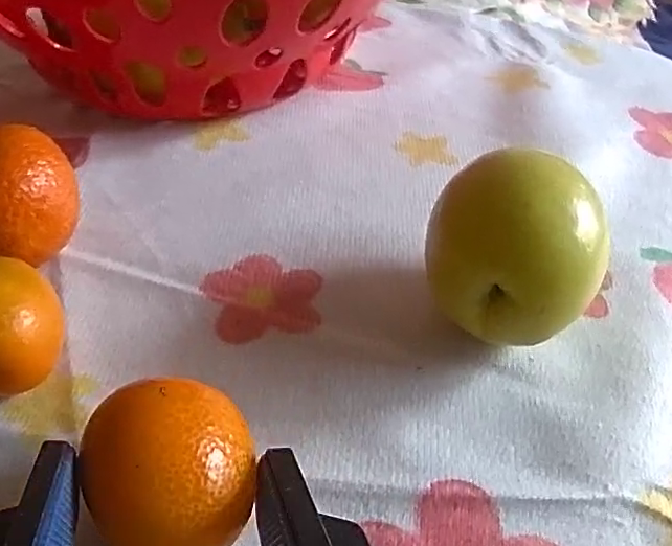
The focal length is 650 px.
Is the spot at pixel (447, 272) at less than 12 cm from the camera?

No.

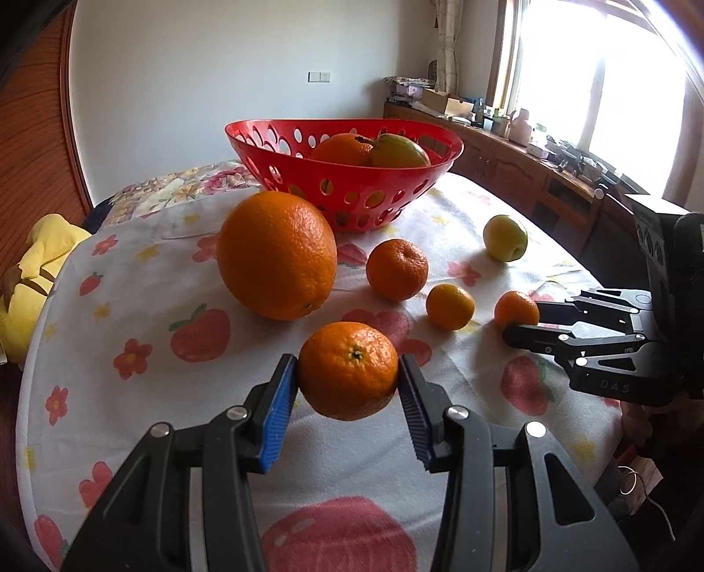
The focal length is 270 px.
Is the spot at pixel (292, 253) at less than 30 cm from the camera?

Yes.

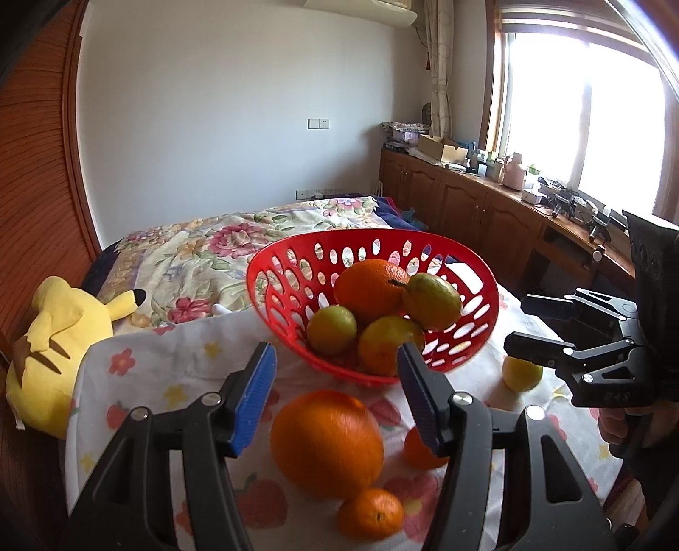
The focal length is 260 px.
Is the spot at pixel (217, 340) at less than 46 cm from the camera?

Yes.

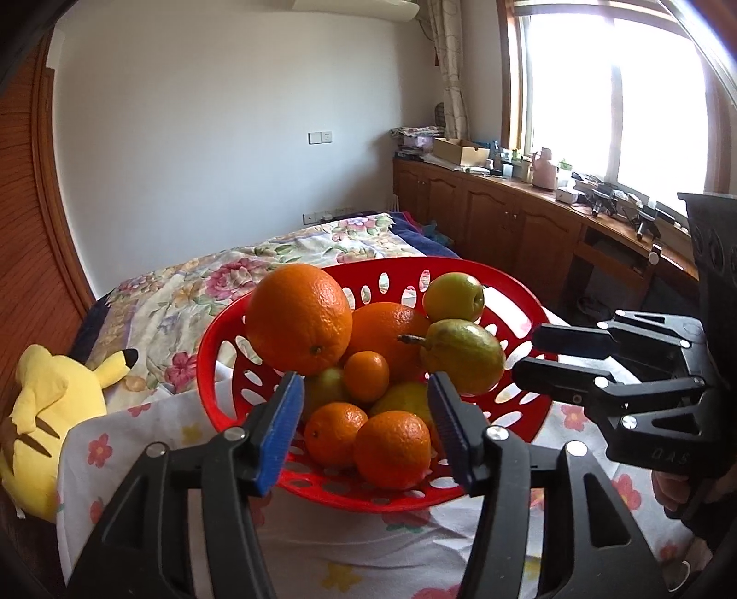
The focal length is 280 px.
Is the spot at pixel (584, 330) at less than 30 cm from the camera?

Yes.

